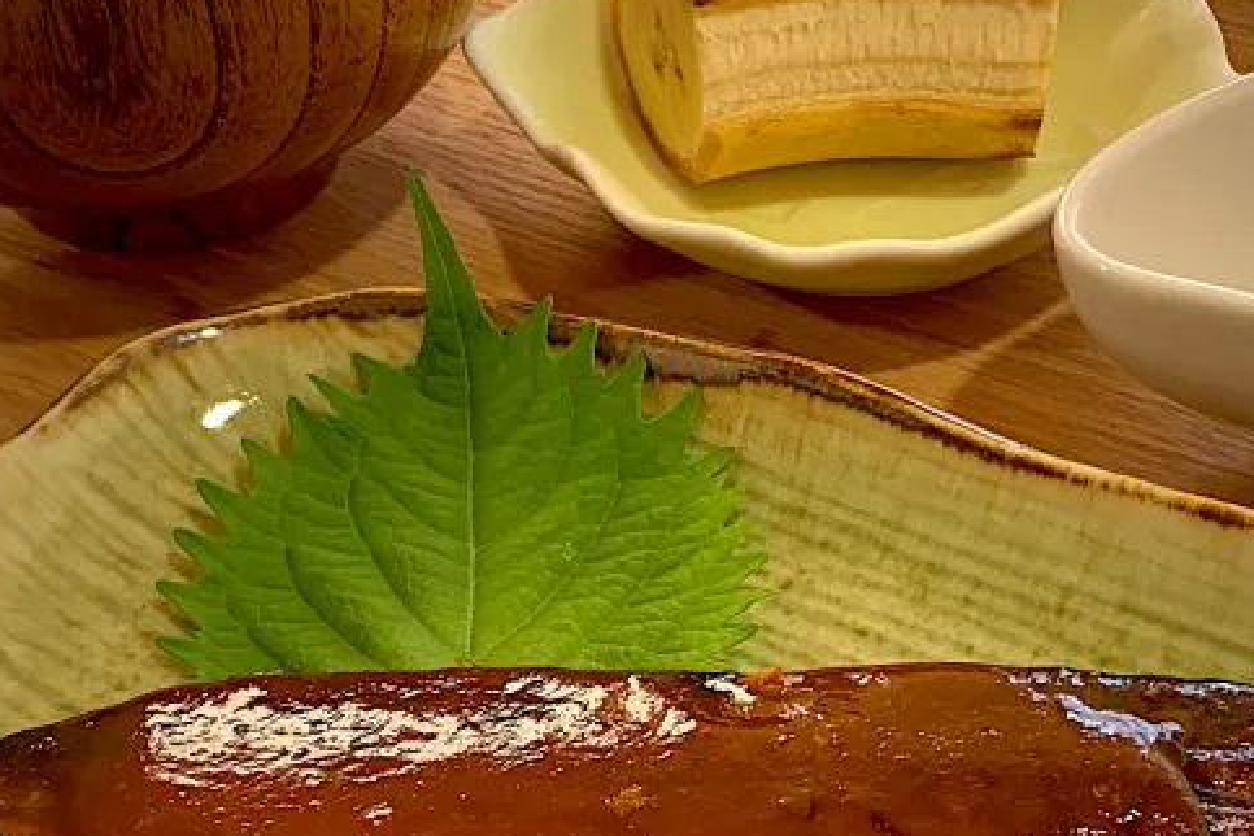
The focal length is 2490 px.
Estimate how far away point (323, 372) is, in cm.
32.8
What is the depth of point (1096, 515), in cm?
30.3
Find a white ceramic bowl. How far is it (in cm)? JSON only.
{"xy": [842, 203], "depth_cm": 37.0}
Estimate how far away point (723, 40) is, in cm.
35.2
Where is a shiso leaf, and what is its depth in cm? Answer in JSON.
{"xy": [471, 512], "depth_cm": 31.5}
